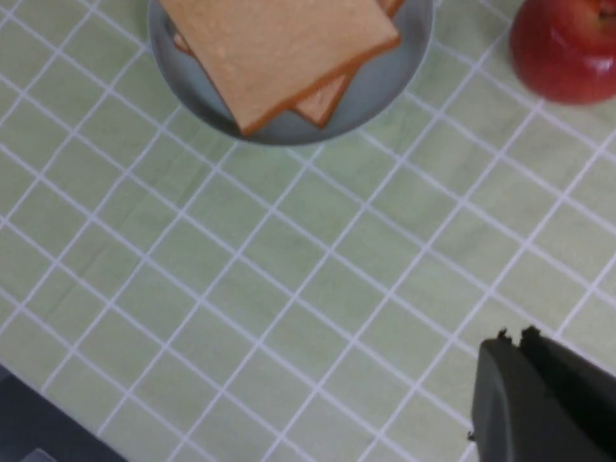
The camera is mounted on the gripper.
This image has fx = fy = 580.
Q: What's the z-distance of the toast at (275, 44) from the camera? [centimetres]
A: 36.6 cm.
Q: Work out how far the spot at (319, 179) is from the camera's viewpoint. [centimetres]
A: 39.2 cm.
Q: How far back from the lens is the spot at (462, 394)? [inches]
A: 14.5 in.
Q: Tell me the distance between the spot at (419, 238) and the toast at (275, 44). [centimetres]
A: 15.4 cm.
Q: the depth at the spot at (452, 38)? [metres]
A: 0.397 m.
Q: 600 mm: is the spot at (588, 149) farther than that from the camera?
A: No.
